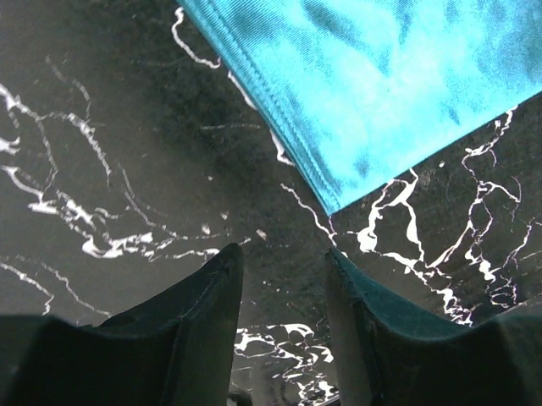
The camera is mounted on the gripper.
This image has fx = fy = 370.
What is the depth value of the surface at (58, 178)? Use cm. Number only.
15

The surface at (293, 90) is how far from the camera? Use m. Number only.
0.14

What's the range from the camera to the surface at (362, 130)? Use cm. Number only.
15

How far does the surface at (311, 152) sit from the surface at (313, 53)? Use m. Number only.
0.04

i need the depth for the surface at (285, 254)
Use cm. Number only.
20

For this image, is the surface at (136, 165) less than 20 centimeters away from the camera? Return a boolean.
true

